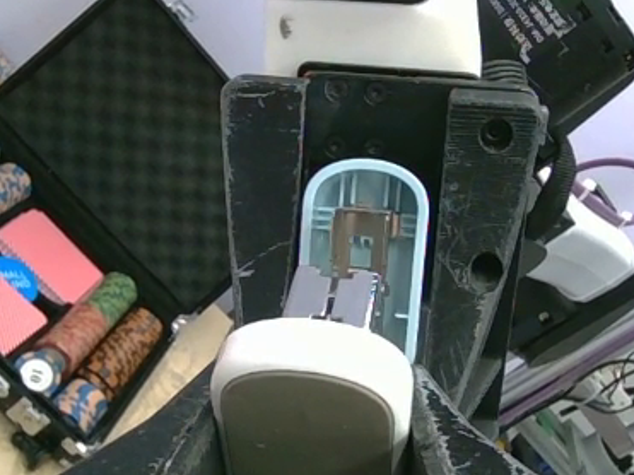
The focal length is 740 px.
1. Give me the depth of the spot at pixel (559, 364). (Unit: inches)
I'd say 32.7 inches.
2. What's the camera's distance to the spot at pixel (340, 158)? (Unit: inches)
The spot at pixel (340, 158) sits about 7.5 inches away.
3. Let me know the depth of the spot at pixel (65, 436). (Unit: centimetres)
About 59.1 centimetres from the camera.
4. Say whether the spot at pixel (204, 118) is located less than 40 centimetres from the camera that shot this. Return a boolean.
False
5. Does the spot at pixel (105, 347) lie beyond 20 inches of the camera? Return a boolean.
True
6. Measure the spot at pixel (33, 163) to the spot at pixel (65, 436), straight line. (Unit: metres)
The distance is about 0.292 metres.
